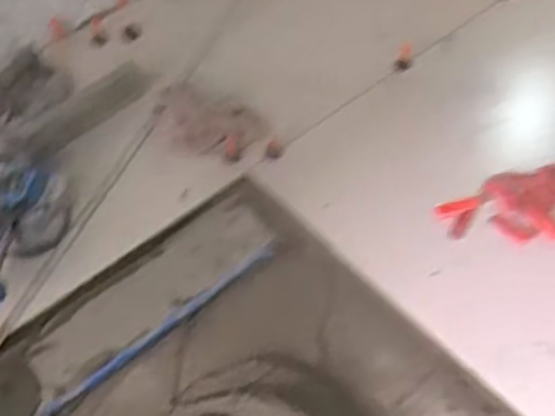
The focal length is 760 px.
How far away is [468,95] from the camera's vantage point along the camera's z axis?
1.441m

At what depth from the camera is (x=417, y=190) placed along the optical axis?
1.283m

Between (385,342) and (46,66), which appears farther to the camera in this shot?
(46,66)

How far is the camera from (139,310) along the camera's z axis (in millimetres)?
1199

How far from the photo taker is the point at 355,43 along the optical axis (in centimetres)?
141.5

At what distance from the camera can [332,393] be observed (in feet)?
3.593

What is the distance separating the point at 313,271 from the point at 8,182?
483mm

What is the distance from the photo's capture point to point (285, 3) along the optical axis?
1473 millimetres

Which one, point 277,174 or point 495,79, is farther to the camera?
point 495,79

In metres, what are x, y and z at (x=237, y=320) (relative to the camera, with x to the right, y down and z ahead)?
(-0.062, 0.174, 1.180)

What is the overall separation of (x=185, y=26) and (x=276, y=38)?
18.7 cm

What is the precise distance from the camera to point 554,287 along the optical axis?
1137 millimetres

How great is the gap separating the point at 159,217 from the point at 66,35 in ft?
1.443

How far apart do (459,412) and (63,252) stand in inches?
25.58

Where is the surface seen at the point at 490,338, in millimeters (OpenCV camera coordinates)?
(311, 191, 1120)

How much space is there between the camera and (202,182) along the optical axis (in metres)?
1.288

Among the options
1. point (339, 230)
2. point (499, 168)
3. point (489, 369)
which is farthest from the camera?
point (499, 168)

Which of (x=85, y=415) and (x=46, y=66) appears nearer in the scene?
(x=85, y=415)

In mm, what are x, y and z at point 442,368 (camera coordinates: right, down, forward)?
(239, 232, 1108)

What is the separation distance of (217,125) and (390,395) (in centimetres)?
53.8

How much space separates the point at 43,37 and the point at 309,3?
0.503 m

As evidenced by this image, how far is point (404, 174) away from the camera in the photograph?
1306 mm

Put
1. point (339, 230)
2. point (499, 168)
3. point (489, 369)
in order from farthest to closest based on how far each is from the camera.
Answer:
point (499, 168) → point (339, 230) → point (489, 369)
